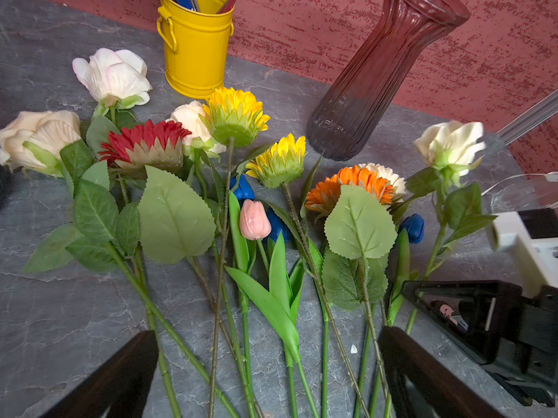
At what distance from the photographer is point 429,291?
0.25 m

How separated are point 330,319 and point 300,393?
7.3 cm

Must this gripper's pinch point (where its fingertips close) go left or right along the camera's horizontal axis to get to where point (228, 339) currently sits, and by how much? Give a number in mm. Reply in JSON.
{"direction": "left", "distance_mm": 46}

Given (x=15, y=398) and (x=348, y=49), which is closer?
(x=15, y=398)

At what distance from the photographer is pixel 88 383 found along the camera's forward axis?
65mm

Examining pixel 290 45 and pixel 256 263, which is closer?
pixel 256 263

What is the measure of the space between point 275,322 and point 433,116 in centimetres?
62.9

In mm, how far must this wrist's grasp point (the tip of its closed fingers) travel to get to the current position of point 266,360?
171

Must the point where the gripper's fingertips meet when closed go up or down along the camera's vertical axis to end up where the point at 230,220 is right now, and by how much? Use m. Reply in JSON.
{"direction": "up", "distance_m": 0.038}

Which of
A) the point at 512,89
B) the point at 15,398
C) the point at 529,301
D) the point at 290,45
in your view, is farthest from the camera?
the point at 512,89

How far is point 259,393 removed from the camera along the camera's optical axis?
0.22 m

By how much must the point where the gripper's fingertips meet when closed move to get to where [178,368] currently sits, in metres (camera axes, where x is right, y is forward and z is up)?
(-0.087, 0.114, -0.086)

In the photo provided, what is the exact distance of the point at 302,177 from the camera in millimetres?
369

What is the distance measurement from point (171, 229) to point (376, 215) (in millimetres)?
209

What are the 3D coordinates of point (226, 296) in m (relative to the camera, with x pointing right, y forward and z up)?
(-0.053, 0.237, -0.083)

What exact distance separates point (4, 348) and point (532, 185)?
74.3 cm

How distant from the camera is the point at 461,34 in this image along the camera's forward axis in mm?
480

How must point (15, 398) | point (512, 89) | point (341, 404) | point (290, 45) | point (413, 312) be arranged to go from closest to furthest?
point (15, 398) → point (341, 404) → point (413, 312) → point (290, 45) → point (512, 89)

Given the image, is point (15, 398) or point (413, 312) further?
point (413, 312)

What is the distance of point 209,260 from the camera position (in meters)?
0.26

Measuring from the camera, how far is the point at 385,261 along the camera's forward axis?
0.28 meters

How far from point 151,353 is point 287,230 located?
0.20 metres

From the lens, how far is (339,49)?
1.595 ft

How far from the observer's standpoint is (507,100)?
625 mm

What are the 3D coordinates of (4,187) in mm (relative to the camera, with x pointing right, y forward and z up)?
(-266, 216, 19)

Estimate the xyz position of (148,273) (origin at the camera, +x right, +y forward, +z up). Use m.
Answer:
(-0.134, 0.235, -0.062)

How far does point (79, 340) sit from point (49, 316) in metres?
0.03
